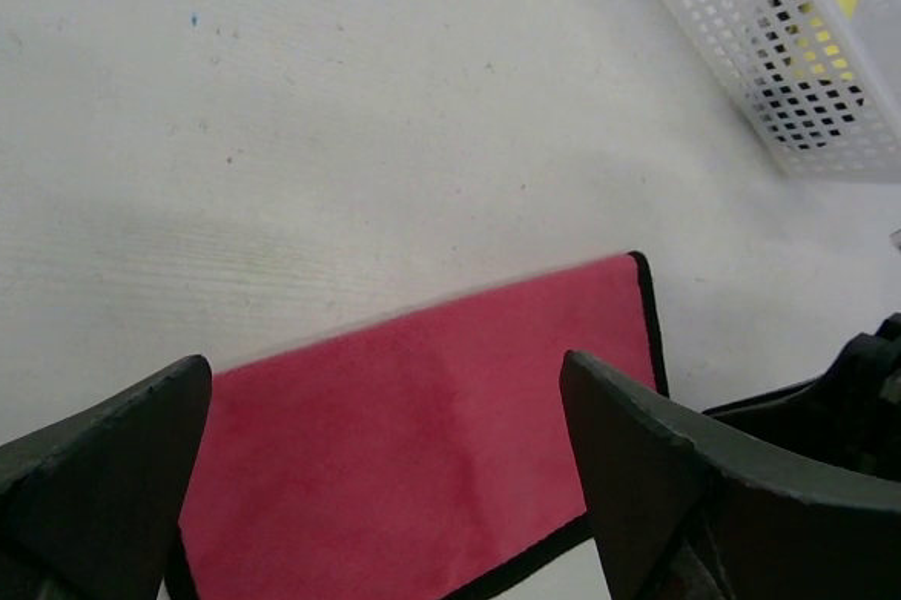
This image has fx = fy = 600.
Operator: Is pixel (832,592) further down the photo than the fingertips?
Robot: Yes.
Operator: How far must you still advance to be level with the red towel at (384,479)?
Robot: 2.6 centimetres.
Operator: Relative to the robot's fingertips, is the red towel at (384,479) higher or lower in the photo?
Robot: Lower.
